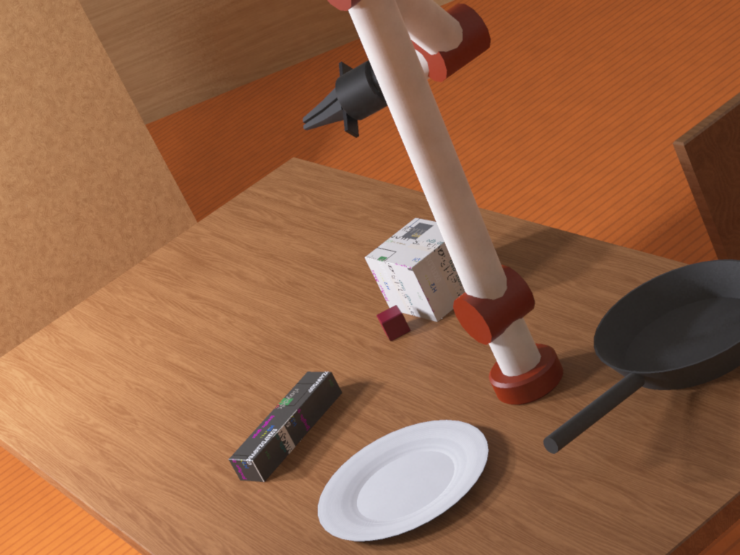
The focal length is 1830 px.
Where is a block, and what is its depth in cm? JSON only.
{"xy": [393, 323], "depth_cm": 264.0}
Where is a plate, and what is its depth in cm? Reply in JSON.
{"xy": [402, 480], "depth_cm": 231.5}
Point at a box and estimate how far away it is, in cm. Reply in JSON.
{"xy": [417, 271], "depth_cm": 260.7}
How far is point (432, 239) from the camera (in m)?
2.651
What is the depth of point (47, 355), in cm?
313.0
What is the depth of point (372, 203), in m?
3.098
